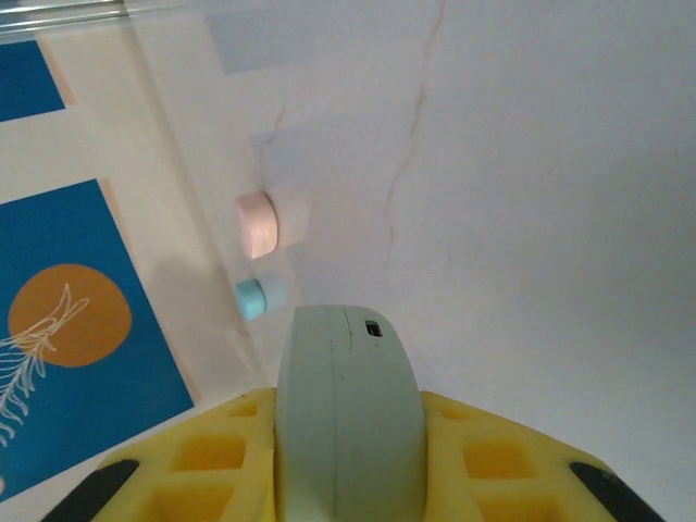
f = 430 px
The point at (x=622, y=166) and the point at (x=415, y=122): which of them is farther from the lens? Answer in a sentence.
The point at (x=415, y=122) is deeper.
Please compute the straight-line distance between the point at (x=641, y=194) and the point at (x=415, y=122). Tell me briefly.
Just about 75 millimetres.
Estimate the distance between the camera and the point at (x=81, y=111). Tell me briefly.
Close to 644 millimetres.
How much distance separates the camera from the point at (x=641, y=194)? Answer in a sentence.
It's roughly 90 millimetres from the lens.
Can you tell how far the point at (x=291, y=191) is from the camera? Answer in a sentence.
The camera is 279 millimetres from the point at (x=291, y=191).
